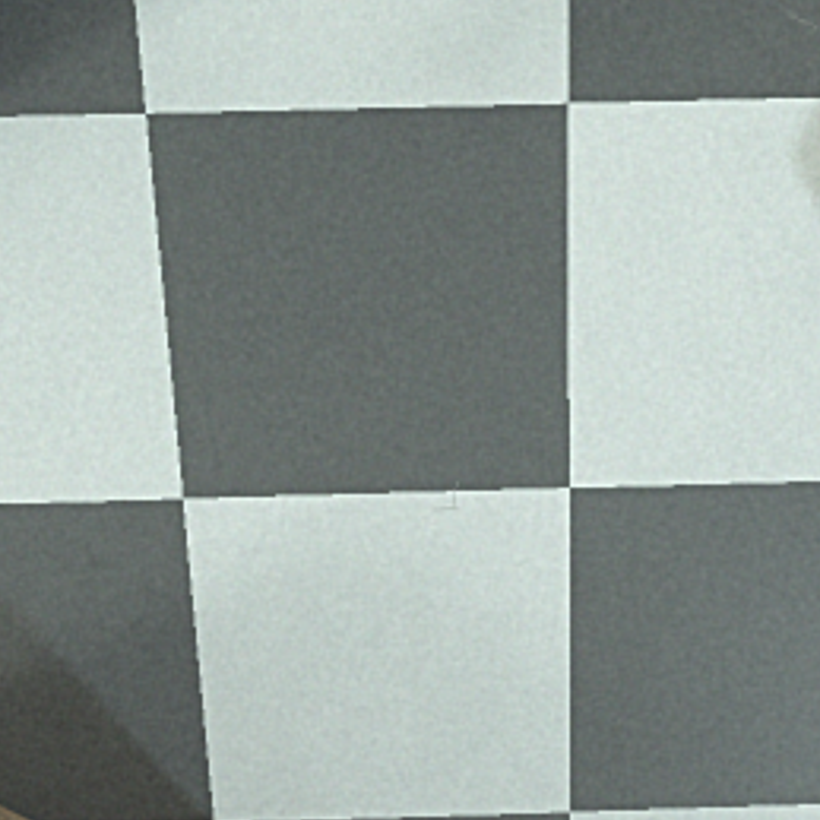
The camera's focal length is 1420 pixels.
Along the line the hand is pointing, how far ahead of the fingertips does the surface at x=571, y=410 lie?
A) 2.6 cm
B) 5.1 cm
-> B) 5.1 cm
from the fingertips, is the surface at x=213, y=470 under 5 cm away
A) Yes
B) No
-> B) No
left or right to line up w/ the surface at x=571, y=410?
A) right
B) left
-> A) right
